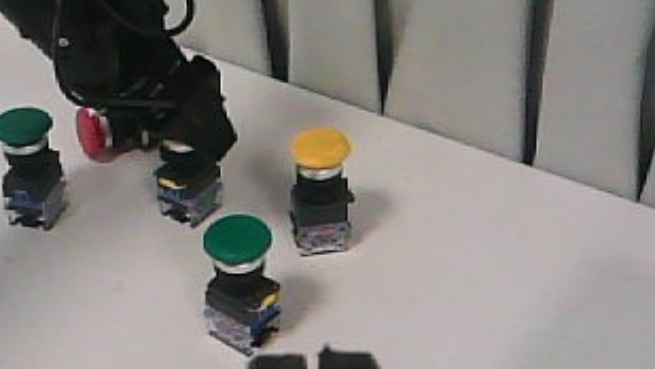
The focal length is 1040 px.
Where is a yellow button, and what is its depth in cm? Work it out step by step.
Location: (321, 147)
Edges: (291, 148), (348, 148)
Span in the image = 348 − 291 = 57 px
Physical span ≈ 3.5 cm
Depth = focal length × physical span ÷ span in the image = 1040 × 3.5 ÷ 57 = 63.9 cm
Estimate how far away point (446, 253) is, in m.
0.682
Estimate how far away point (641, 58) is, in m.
0.653
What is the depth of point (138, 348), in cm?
61.6
